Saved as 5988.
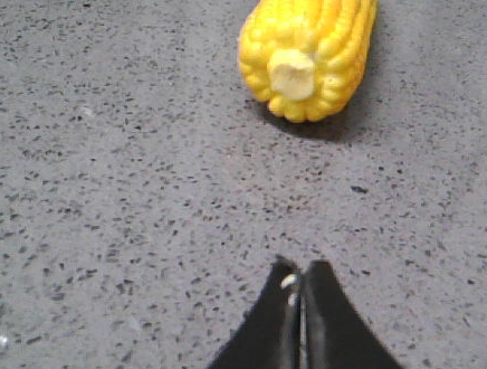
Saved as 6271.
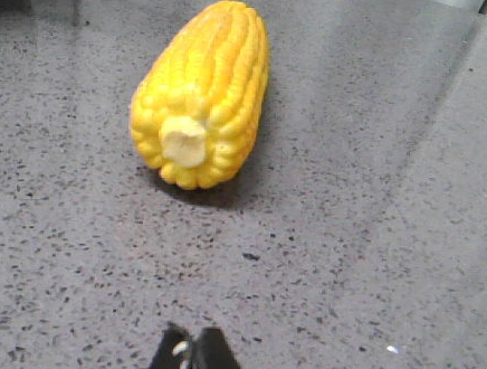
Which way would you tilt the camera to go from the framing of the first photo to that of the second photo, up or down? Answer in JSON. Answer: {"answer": "up"}
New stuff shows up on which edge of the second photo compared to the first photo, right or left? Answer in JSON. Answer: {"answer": "right"}
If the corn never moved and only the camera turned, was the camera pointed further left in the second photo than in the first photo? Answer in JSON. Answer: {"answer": "no"}
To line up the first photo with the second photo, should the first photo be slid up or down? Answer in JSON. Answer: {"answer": "down"}
